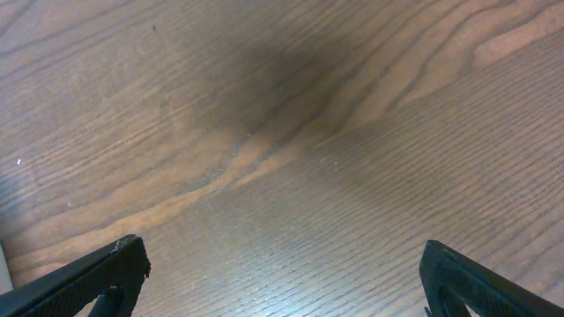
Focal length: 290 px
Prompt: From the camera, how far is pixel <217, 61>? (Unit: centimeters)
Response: It's roughly 26.2 centimeters from the lens.

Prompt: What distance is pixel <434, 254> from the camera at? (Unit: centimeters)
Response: Depth: 8.7 centimeters.

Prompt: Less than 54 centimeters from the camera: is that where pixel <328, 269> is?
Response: yes

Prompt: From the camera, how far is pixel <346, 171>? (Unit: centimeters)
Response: 23.2 centimeters from the camera.

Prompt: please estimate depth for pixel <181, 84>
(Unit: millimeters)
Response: 263 millimeters.

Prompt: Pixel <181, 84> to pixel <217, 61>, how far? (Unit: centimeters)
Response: Approximately 4.0 centimeters.

